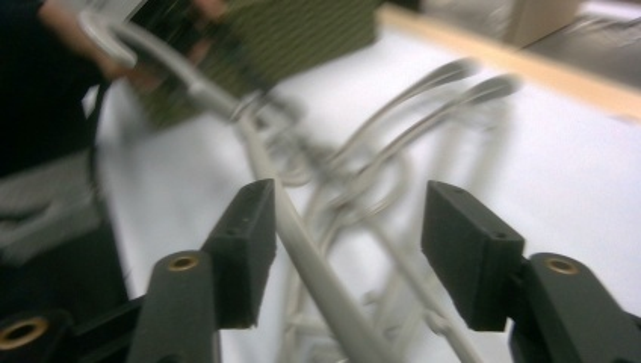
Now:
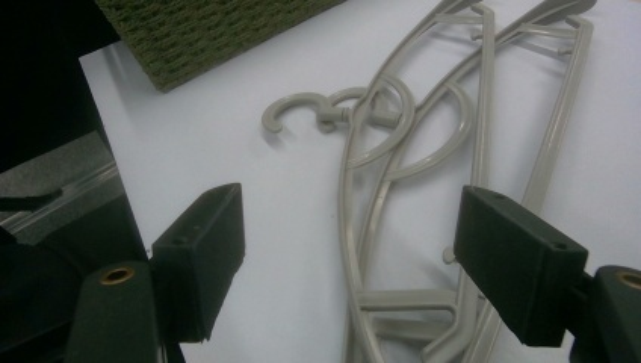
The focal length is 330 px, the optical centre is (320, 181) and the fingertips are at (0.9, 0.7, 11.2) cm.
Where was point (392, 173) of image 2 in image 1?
[339, 222]
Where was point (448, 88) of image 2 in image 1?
[396, 149]
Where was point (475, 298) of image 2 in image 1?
[382, 332]
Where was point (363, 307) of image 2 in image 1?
[298, 331]
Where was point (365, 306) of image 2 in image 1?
[300, 328]
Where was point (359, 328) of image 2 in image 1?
[288, 358]
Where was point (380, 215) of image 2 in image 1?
[323, 257]
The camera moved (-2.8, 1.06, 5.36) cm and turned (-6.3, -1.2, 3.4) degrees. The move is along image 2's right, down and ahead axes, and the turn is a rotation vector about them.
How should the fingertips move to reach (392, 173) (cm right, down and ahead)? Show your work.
Same point in image 1: (339, 222)
Lens distortion: small
Corrected for the turn = (339, 222) rotated by (6.3, 1.2, -3.4) degrees = (347, 184)
Parallax in x = 347 - 392 = -45 px
Pixels from centre = 347 - 320 = 27 px
Depth = (focal length · move right - pixels from centre · move ahead) / parallax = (330 · (-2.8) - 27 · 5.36) / (-45) = (-924 - 144.72) / (-45) = -1068.72 / (-45) = 23.7 cm
Right of the camera = (x - centre x) · depth / focal length = (392 - 320) · 23.7 / 330 = 5.2 cm
Down from the camera = (y - centre y) · depth / focal length = (173 - 181) · 23.7 / 330 = -0.6 cm
From the fingertips = (right, down, depth) - fingertips = (5.2, -0.6, 23.7) - (0.9, 0.7, 11.2) = (4.3, -1.3, 12.5) cm
Is that point where the fingertips would close? no
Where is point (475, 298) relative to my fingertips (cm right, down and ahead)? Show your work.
Same point in image 1: (382, 332)
Lens distortion: small
Corrected for the turn = (382, 332) rotated by (6.3, 1.2, -3.4) degrees = (394, 287)
Parallax in x = 394 - 475 = -81 px
Pixels from centre = 394 - 320 = 74 px
Depth = (focal length · move right - pixels from centre · move ahead) / parallax = (330 · (-2.8) - 74 · 5.36) / (-81) = (-924 - 396.64) / (-81) = -1320.64 / (-81) = 16.3 cm
Right of the camera = (x - centre x) · depth / focal length = (475 - 320) · 16.3 / 330 = 7.7 cm
Down from the camera = (y - centre y) · depth / focal length = (298 - 181) · 16.3 / 330 = 5.8 cm
From the fingertips = (right, down, depth) - fingertips = (7.7, 5.8, 16.3) - (0.9, 0.7, 11.2) = (6.8, 5.1, 5.1) cm
Is that point where the fingertips would close? no
